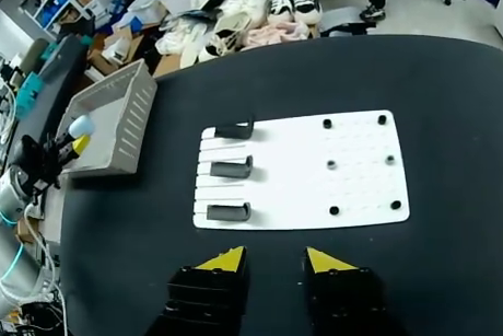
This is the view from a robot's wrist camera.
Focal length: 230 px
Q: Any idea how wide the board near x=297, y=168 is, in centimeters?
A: It's about 15.9 centimeters across.
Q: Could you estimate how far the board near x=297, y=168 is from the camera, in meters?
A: 0.310 meters or so.
